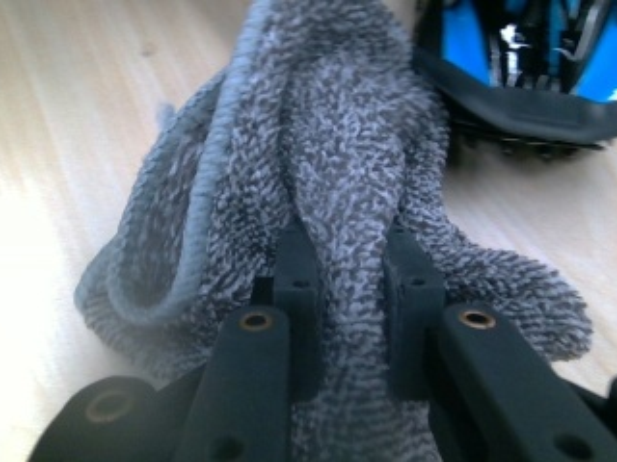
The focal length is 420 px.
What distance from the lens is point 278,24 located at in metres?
0.091

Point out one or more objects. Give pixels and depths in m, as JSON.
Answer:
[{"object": "grey terry cloth", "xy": [284, 145], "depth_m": 0.094}]

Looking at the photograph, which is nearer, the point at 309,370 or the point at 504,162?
the point at 309,370

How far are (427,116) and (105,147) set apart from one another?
105mm

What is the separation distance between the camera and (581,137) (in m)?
0.098

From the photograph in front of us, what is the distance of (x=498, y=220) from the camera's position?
0.125 metres

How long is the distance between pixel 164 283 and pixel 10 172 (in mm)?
86

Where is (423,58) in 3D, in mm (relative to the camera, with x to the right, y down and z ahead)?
(29, -43, 104)

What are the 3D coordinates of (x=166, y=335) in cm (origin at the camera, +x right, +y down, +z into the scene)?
(-3.2, 2.4, 9.5)

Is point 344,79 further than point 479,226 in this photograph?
No

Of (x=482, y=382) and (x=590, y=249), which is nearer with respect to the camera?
(x=482, y=382)

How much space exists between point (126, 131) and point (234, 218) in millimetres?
75

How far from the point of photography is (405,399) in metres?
0.075

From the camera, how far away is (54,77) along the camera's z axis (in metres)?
0.150

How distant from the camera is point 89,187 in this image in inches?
5.35

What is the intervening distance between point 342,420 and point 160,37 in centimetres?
14.4

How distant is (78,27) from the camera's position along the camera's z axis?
0.156 m

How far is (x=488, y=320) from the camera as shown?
67mm
